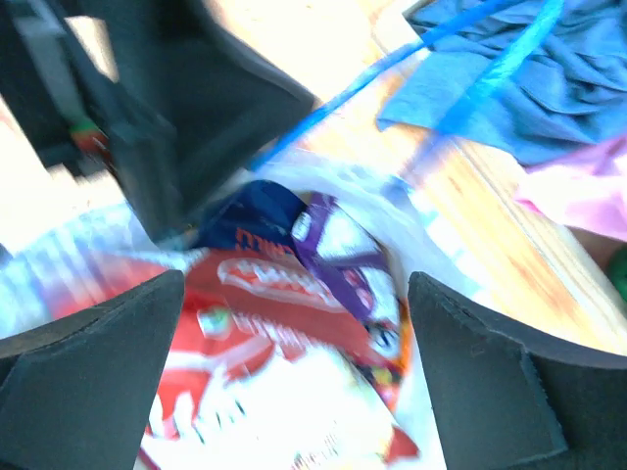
The scene depth at the surface at [114, 196] is 0.398 m.
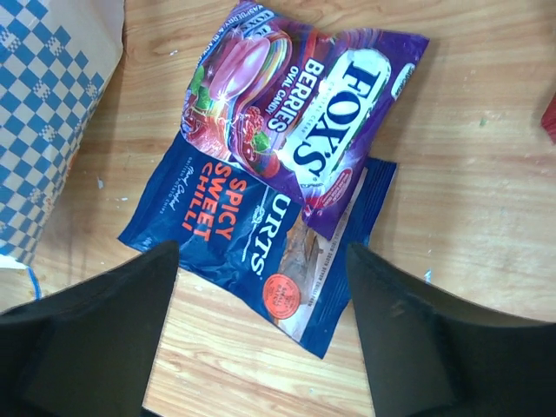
The scene depth at the surface at [440, 79] is 0.213 m.
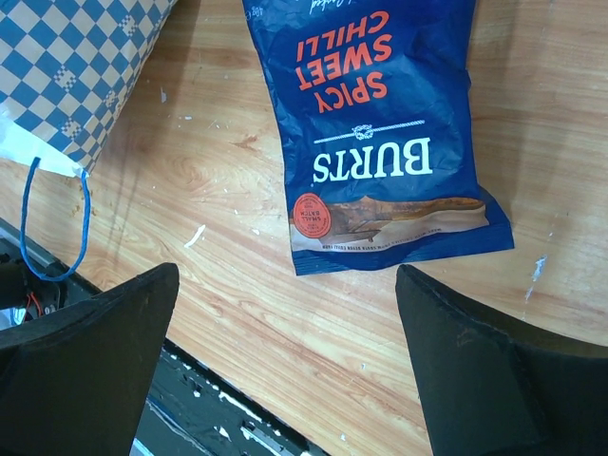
The scene depth at the surface at [60, 277] is 0.372 m.
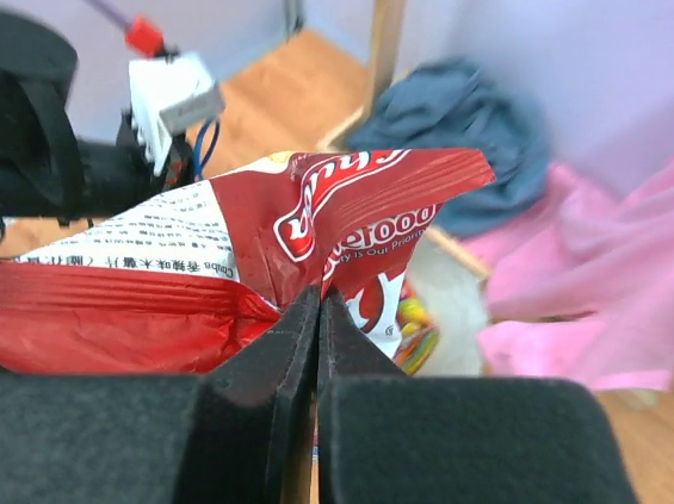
The scene depth at the surface at [221, 219] is 0.168 m.
